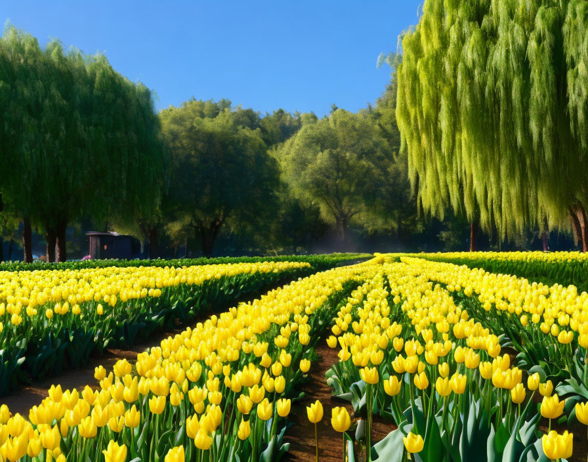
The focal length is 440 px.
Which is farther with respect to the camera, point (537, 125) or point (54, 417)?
point (537, 125)

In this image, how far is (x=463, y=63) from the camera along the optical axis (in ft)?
30.2

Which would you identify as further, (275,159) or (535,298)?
(275,159)

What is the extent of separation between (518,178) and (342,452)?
850 centimetres

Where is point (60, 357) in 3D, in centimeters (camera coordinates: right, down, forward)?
(-173, 93, 325)

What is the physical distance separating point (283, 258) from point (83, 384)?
13.0 metres

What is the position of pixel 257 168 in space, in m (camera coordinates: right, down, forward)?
(-2.15, -3.71, 25.97)

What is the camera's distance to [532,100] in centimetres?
852

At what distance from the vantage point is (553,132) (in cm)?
869

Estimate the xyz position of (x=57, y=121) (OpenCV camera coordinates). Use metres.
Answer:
(-7.84, -3.62, 14.55)

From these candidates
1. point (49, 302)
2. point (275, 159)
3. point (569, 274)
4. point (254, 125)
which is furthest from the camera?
point (254, 125)

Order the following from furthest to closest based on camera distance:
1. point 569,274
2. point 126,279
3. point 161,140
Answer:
point 161,140, point 569,274, point 126,279

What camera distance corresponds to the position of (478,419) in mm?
1362

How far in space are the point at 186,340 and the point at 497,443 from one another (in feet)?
4.53

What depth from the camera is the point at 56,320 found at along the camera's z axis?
137 inches

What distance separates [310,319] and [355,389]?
140 cm

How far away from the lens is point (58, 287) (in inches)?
165

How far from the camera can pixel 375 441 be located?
1.85m

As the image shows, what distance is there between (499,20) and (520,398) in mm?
10174

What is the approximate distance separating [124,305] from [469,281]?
352 cm

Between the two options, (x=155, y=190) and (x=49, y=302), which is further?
(x=155, y=190)

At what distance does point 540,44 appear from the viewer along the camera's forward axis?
872 cm

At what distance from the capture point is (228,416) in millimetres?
1979
